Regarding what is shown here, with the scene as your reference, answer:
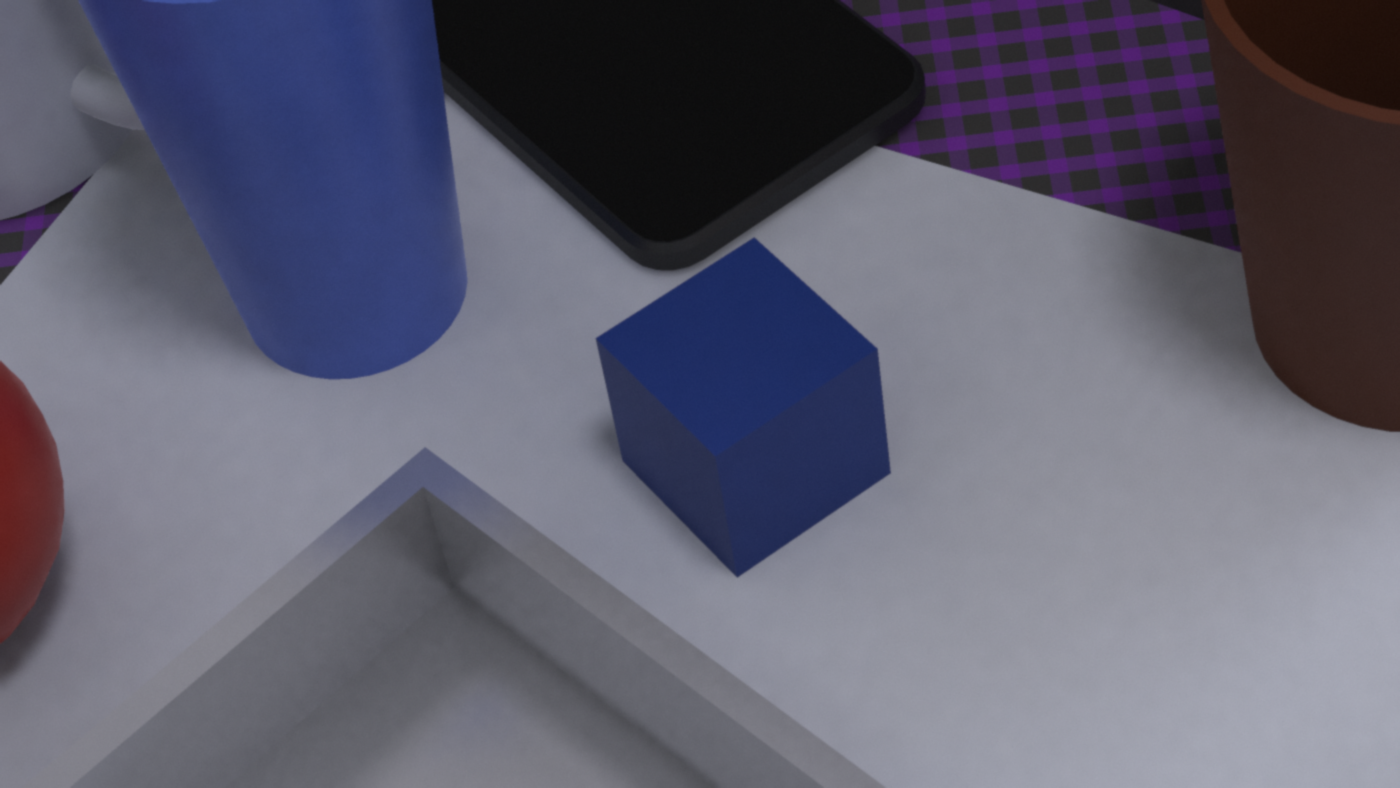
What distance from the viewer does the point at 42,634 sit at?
0.547m

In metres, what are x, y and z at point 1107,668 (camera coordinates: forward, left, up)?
(0.515, -0.072, -0.048)

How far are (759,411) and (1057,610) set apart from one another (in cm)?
6.5

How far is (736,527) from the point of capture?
0.526m

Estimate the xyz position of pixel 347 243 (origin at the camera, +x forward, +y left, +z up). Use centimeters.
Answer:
(54.4, 6.6, 2.8)

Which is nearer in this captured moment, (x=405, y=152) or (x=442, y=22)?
(x=405, y=152)

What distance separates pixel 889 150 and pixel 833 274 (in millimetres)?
35

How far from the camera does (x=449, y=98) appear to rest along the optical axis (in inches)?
24.62

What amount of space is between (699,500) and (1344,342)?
0.119 meters

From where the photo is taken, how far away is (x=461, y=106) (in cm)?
62.1

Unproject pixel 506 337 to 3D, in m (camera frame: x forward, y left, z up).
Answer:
(0.580, 0.038, 0.011)

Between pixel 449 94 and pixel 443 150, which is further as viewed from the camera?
pixel 449 94

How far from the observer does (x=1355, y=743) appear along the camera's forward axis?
499 mm

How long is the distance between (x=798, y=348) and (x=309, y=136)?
95 millimetres

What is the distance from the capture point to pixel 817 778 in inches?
18.43

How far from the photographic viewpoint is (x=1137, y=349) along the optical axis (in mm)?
560

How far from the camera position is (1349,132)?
0.470 m

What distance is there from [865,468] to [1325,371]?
0.282 ft

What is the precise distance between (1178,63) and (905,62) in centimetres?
5.7

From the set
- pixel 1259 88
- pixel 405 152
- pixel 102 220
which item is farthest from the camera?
pixel 102 220

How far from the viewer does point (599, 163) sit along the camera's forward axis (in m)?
0.596

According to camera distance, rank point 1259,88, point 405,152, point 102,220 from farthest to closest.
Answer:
point 102,220 → point 405,152 → point 1259,88
